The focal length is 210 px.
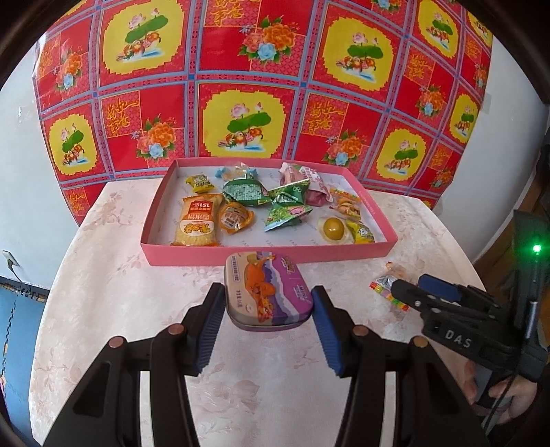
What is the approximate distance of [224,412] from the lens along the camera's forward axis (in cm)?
11.0

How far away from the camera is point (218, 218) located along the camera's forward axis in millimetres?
227

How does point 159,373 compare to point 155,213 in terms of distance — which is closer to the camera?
point 159,373

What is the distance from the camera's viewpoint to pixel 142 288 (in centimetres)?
16.9

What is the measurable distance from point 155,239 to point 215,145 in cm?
16.4

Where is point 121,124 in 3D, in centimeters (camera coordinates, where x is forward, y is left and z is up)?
(21.9, 20.9, 15.9)

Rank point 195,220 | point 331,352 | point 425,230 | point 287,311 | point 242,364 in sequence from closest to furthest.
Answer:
point 331,352, point 287,311, point 242,364, point 195,220, point 425,230

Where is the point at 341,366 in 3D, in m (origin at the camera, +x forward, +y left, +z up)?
(0.063, -0.028, -0.048)

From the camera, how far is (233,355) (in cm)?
14.4

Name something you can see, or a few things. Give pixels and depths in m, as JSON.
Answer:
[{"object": "tin", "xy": [266, 289], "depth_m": 0.112}]

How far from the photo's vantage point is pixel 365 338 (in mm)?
69

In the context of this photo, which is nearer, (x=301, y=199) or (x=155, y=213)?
(x=155, y=213)

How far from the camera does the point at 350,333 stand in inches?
2.95

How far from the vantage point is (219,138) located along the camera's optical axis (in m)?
0.275

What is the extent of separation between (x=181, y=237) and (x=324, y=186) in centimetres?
20.1

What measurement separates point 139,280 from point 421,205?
0.507m

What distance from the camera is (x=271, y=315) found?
3.99 inches

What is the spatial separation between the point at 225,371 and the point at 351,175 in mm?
322
